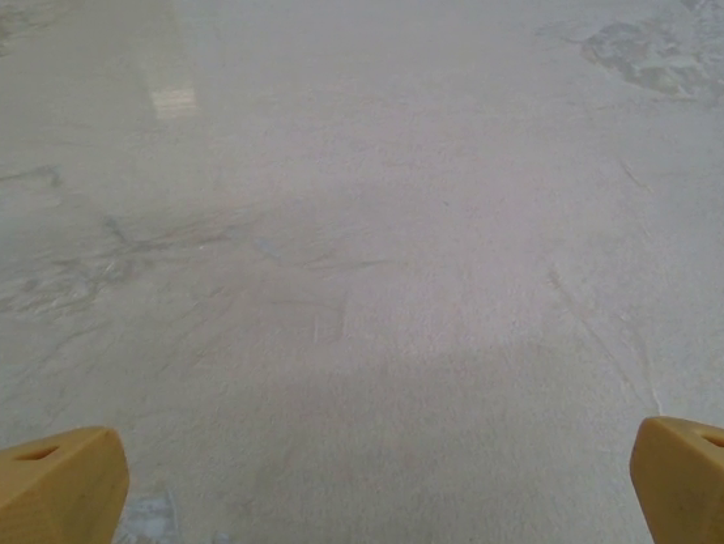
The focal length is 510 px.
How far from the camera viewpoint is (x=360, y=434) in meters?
0.16

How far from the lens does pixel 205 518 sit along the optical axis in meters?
0.14

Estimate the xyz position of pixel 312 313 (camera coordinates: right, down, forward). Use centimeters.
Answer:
(-1.8, 1.5, 18.5)

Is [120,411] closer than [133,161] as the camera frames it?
Yes

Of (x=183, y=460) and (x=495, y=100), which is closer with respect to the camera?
(x=183, y=460)

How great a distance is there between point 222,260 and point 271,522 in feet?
0.32

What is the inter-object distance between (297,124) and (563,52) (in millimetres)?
164

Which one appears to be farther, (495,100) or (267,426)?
(495,100)

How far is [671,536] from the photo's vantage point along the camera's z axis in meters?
0.08

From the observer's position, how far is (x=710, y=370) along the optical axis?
17.1 centimetres

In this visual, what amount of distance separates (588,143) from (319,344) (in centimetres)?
16.4

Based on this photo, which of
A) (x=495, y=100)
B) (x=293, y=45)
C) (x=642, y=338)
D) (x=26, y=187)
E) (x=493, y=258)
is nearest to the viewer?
(x=642, y=338)

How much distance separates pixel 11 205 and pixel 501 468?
220mm

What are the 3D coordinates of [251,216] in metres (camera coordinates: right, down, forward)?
(-0.046, -0.023, 0.213)

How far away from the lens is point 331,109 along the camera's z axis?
257 mm

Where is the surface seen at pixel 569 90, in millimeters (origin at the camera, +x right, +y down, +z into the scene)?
(111, -97, 266)

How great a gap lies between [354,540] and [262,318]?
0.08 m

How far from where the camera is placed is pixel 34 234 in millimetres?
208

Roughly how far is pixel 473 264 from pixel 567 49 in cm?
17.6

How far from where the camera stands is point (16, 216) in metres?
0.21

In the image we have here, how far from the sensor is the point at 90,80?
27.3 centimetres

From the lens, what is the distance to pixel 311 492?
149 millimetres

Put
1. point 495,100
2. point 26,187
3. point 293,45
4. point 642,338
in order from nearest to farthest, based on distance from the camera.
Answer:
point 642,338 → point 26,187 → point 495,100 → point 293,45
